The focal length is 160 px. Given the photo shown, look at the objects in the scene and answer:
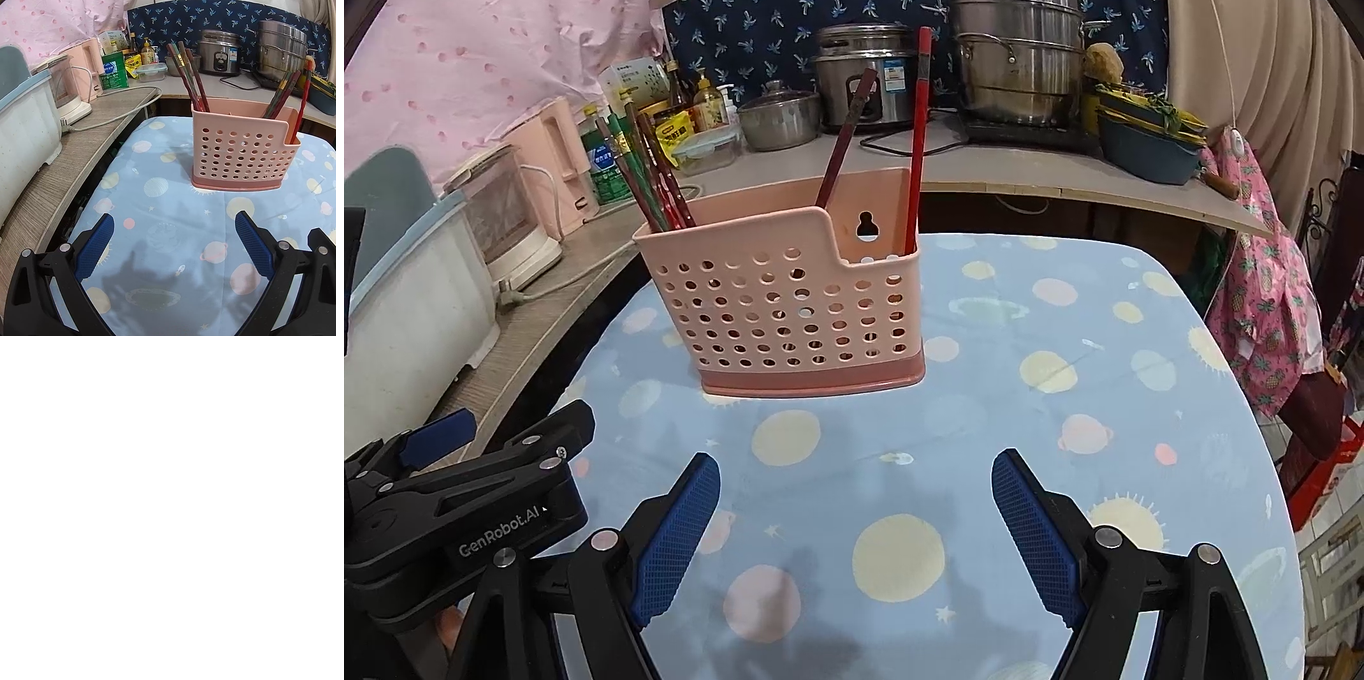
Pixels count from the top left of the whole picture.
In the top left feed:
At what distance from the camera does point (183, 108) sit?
57.8cm

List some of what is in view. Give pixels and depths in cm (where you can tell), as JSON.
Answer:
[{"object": "blender", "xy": [70, 90], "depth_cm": 41.8}, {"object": "blue planet-print tablecloth", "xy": [173, 246], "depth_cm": 21.5}, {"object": "steel steamer pot", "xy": [284, 49]}, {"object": "rice cooker", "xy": [219, 54], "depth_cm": 60.4}, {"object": "pink perforated utensil holder", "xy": [243, 152], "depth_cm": 21.4}]

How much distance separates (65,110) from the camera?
390mm

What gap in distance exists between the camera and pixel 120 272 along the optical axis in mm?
191

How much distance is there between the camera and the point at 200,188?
283mm

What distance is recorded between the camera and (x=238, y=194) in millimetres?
263

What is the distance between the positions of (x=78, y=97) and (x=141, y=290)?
542 mm

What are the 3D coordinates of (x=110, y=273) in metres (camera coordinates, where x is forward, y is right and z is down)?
(0.189, -0.088, 0.158)

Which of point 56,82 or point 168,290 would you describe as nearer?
point 168,290

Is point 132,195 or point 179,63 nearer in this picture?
point 179,63

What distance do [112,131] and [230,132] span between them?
0.839 feet

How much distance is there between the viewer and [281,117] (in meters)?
0.215

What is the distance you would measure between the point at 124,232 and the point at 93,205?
89 mm

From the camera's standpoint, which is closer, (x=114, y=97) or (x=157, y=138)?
(x=157, y=138)

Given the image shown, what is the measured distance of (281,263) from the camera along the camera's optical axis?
0.161 feet

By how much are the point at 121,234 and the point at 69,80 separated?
493 millimetres

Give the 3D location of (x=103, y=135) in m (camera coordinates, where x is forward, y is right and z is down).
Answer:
(0.330, -0.144, -0.072)

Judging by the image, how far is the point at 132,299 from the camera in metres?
0.160
